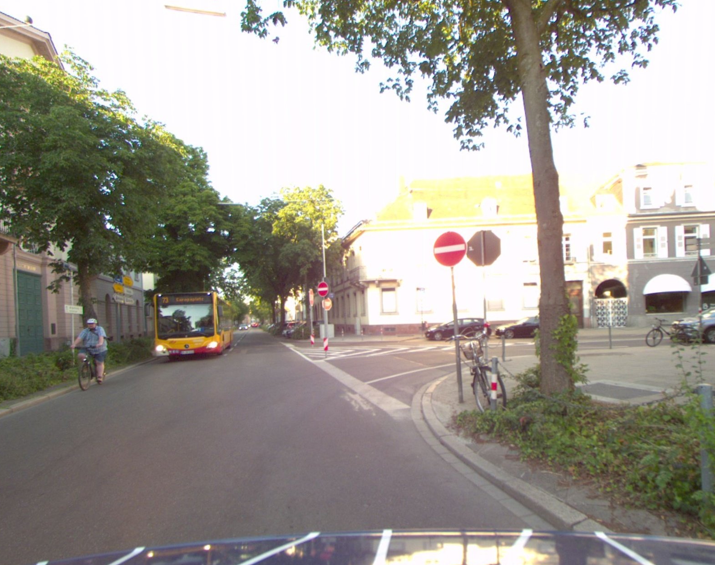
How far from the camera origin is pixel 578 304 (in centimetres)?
3012

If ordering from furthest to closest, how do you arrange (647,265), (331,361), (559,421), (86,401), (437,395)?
(647,265) → (331,361) → (86,401) → (437,395) → (559,421)

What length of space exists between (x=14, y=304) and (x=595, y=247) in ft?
117

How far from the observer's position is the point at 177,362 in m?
18.8

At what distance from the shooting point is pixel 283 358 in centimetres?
1774

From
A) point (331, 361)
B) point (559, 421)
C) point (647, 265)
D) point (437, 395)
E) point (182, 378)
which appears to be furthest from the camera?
point (647, 265)

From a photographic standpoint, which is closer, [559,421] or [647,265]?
[559,421]

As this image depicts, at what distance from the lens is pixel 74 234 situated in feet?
49.1

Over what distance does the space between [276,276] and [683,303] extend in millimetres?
34700

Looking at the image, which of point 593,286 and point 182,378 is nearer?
point 182,378

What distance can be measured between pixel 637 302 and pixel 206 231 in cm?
3263

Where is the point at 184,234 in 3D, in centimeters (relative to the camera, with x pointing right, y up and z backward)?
(-1181, 316, -3015)

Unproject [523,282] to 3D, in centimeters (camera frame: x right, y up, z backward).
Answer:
(1275, -10, -3060)

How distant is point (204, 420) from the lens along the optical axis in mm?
7060

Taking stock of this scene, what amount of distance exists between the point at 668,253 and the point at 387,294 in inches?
829

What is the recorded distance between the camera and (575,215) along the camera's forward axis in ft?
101

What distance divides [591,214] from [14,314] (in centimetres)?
3587

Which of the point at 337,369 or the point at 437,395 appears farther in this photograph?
the point at 337,369

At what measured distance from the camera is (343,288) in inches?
1656

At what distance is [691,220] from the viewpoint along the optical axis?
95.5 feet

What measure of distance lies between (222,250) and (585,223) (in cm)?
2767

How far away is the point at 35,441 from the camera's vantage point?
6.53 m

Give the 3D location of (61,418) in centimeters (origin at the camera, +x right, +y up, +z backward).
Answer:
(-573, -268, -831)
